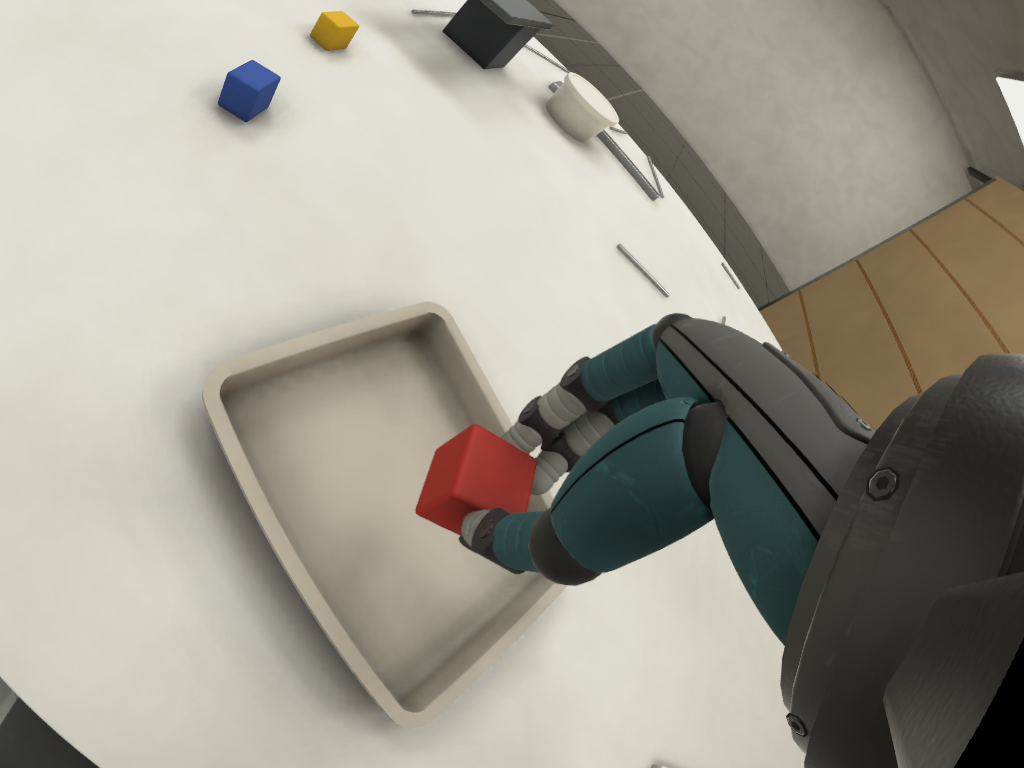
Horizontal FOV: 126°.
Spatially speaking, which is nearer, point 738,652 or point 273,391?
point 273,391

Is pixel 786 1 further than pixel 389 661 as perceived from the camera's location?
Yes

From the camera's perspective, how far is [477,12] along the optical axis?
0.43 meters

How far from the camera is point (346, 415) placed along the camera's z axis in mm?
215

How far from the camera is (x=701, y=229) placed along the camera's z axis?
30.63 inches

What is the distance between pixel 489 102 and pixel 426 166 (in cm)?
18.5

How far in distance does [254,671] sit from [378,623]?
6.1cm

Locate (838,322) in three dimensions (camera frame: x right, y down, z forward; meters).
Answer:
(1.712, -0.322, 2.012)

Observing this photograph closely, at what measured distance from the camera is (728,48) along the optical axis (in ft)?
14.38

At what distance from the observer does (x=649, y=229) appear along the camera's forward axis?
585 millimetres

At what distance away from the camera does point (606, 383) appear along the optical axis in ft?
0.44

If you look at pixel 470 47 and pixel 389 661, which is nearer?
pixel 389 661

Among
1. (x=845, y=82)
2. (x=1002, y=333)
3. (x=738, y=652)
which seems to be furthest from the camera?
(x=845, y=82)

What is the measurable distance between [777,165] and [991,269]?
4708 mm

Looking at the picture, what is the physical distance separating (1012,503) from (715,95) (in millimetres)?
6670

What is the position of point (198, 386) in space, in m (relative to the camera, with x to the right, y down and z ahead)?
(-0.138, 0.001, 0.173)

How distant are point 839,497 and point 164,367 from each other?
0.23m

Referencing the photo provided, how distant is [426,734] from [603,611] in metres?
0.14

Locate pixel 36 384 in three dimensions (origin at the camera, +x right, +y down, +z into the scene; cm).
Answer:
(-19.6, 0.0, 12.0)

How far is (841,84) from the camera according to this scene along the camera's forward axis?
397.2cm

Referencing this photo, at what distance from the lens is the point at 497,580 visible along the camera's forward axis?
0.23m

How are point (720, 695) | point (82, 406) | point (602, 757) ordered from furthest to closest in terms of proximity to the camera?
point (720, 695), point (602, 757), point (82, 406)

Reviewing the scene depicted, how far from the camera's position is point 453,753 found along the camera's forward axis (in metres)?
0.18
